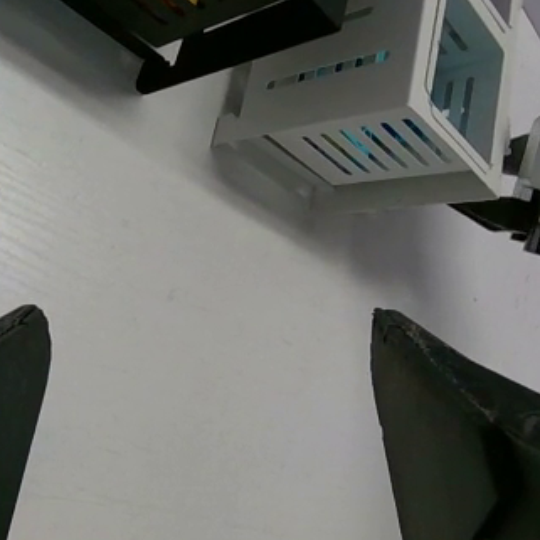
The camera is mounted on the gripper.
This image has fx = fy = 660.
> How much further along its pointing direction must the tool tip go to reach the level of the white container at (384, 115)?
About 16.8 cm, forward only.
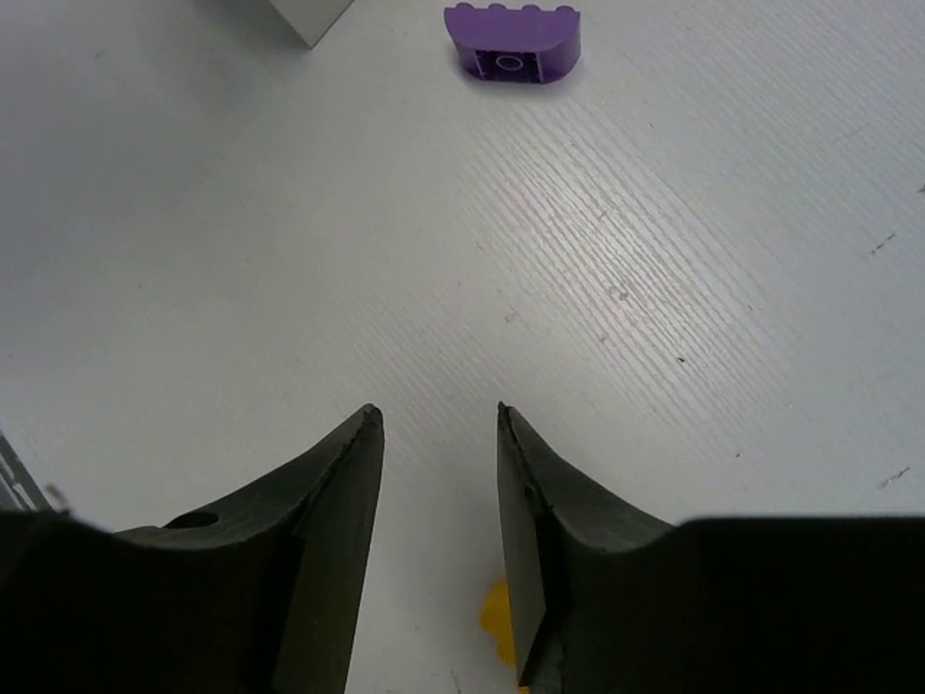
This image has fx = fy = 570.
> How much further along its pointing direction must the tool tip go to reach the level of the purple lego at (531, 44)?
About 18.8 cm, forward only.
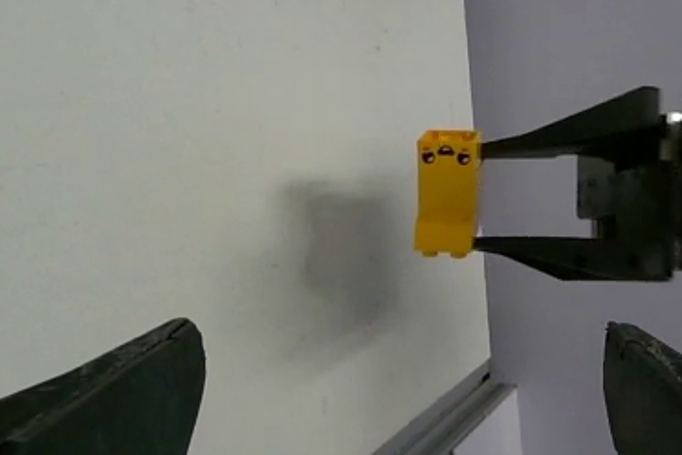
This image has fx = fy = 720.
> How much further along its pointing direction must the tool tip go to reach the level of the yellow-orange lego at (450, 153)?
About 20.7 cm, forward only.
